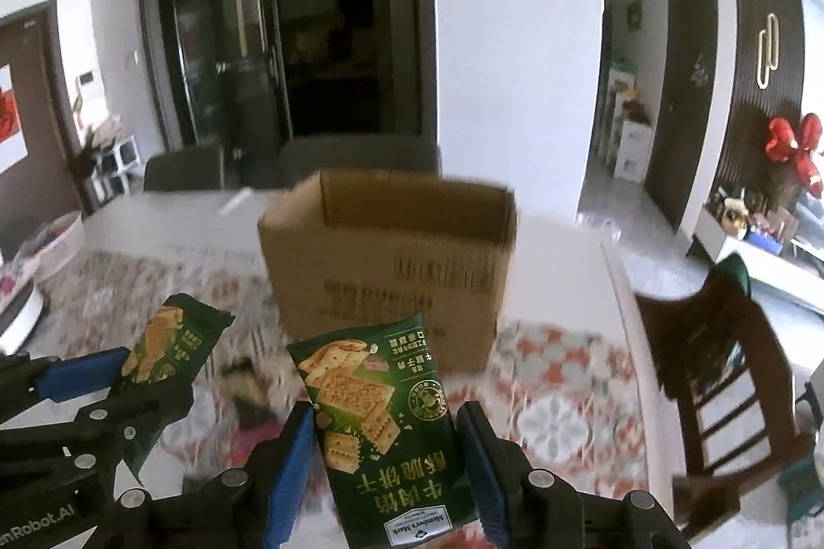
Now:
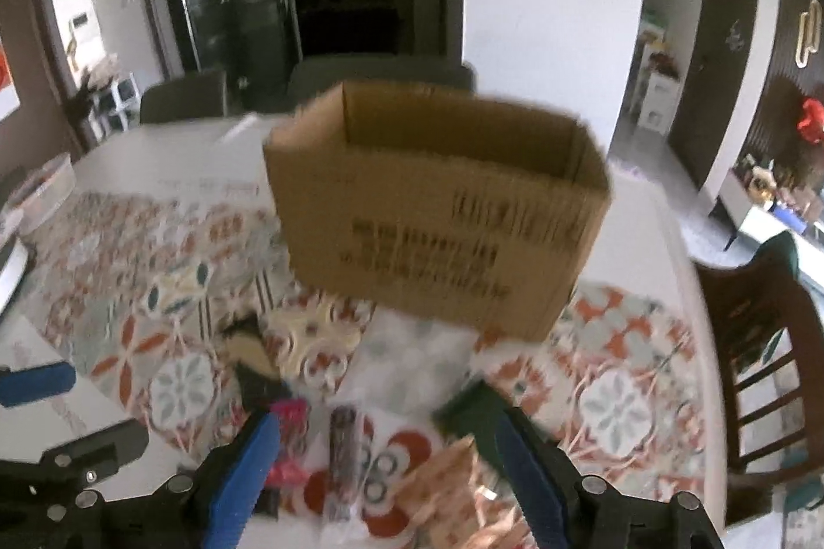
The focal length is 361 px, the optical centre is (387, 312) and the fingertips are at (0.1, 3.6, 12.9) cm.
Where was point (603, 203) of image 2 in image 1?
[504, 254]
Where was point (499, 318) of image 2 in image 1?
[443, 355]
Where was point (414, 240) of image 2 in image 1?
[370, 294]
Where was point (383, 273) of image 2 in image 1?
[349, 322]
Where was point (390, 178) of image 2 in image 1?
[350, 248]
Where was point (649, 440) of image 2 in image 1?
[586, 449]
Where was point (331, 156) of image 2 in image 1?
[309, 233]
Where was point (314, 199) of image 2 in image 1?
[297, 265]
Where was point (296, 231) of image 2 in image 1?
[283, 291]
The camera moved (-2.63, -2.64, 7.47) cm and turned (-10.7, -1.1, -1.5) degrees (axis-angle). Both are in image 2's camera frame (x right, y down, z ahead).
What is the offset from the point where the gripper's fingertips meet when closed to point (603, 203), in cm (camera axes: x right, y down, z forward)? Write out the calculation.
Match in image 1: (504, 254)
Lens distortion: too large to triangulate
Estimated depth ≈ 16.9 cm
Right of the camera ≈ 12.1 cm
Down from the camera ≈ -6.1 cm
From the fingertips = (right, down, depth) − fingertips = (12.1, -6.1, 16.9) − (0.1, 3.6, 12.9) = (12.0, -9.7, 4.0) cm
Is that point where the fingertips would close? no
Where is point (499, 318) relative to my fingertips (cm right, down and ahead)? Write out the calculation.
Match in image 1: (443, 355)
Lens distortion: too large to triangulate
Estimated depth ≈ 27.5 cm
Right of the camera ≈ 8.8 cm
Down from the camera ≈ 0.5 cm
From the fingertips = (right, down, depth) − fingertips = (8.8, 0.5, 27.5) − (0.1, 3.6, 12.9) = (8.7, -3.1, 14.6) cm
Is that point where the fingertips would close? no
